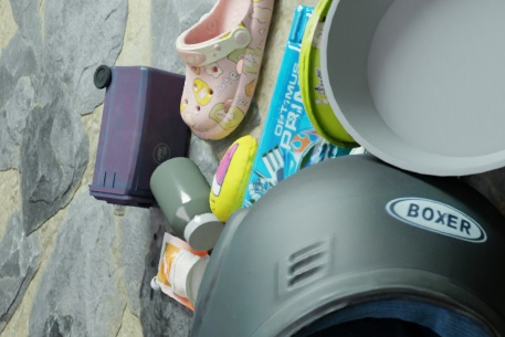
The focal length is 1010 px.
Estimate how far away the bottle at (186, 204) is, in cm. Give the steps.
Edge pixels: (165, 160), (211, 249)
True span ≈ 11.0 cm
Apparent span = sqrt((211 - 165)^2 + (249 - 160)^2) = 100 px
Distance = focal length * true span / apparent span = 1010 * 11.0 / 100 = 111.1 cm
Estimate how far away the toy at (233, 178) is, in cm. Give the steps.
Edge pixels: (247, 135), (218, 219)
True span ≈ 9.2 cm
Apparent span = sqrt((247 - 218)^2 + (219 - 135)^2) = 89 px
Distance = focal length * true span / apparent span = 1010 * 9.2 / 89 = 104.4 cm
